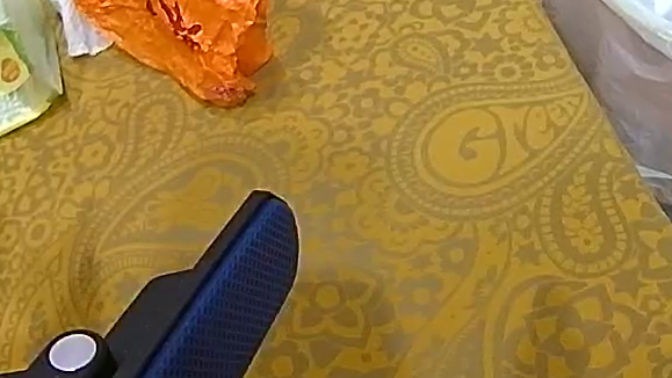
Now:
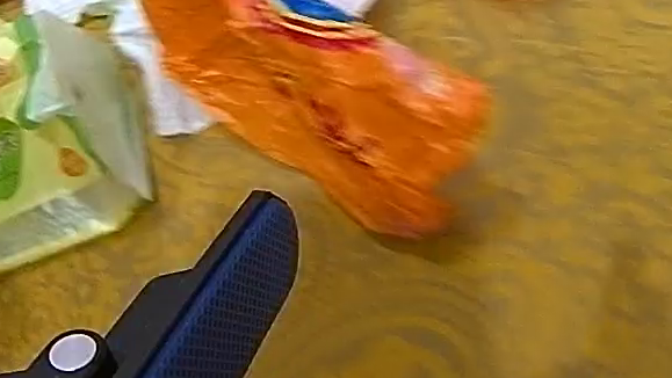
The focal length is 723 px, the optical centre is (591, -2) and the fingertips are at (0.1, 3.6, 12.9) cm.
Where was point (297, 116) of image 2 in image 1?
[159, 26]
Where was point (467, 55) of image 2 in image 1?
out of view
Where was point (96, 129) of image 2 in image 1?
[28, 47]
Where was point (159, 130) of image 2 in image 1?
[70, 53]
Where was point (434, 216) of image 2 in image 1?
[238, 80]
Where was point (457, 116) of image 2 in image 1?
[245, 4]
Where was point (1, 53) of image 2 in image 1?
out of view
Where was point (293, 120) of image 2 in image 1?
[157, 31]
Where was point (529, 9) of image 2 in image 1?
out of view
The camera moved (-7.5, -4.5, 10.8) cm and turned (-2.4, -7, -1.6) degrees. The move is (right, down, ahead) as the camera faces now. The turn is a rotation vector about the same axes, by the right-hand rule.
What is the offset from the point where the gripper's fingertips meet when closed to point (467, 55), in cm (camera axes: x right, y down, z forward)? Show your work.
Same point in image 1: out of view, so can't triangulate
Depth ≈ 28.1 cm
Right of the camera = (x − centre x) × depth / focal length = (467 − 591) × 28.1 / 723 = -4.8 cm
Down from the camera = (y − centre y) × depth / focal length = (55 − (-2)) × 28.1 / 723 = 2.2 cm
Offset = (right, down, depth) − fingertips = (-4.8, 2.2, 28.1) − (0.1, 3.6, 12.9) = (-4.9, -1.4, 15.2) cm
Would closing now pinch that exact spot? no
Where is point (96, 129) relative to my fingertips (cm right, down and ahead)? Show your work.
Same point in image 1: (28, 47)
Lens distortion: too large to triangulate
Depth ≈ 21.0 cm
Right of the camera ≈ -17.6 cm
Down from the camera ≈ 4.7 cm
Offset = (right, down, depth) − fingertips = (-17.6, 4.7, 21.0) − (0.1, 3.6, 12.9) = (-17.7, 1.1, 8.1) cm
Would closing now pinch that exact spot? no
